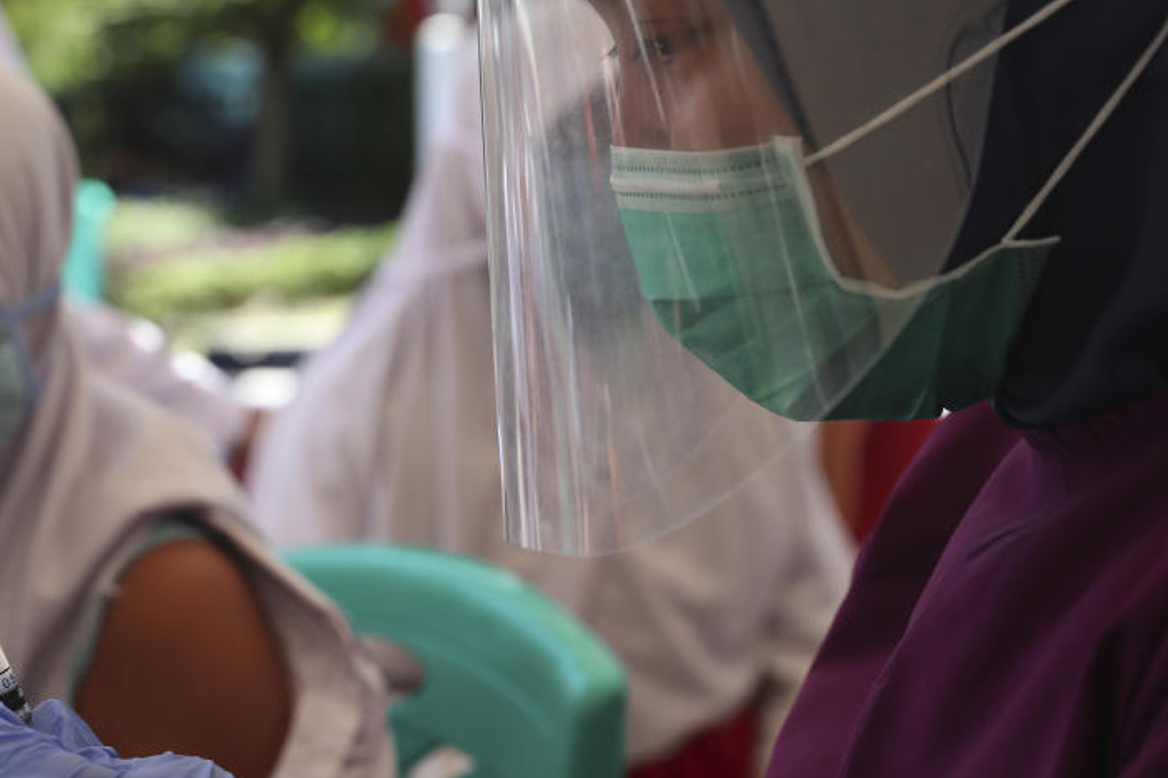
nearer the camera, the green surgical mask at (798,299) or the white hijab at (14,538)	The green surgical mask.
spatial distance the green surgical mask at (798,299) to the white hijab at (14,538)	41.8 centimeters.
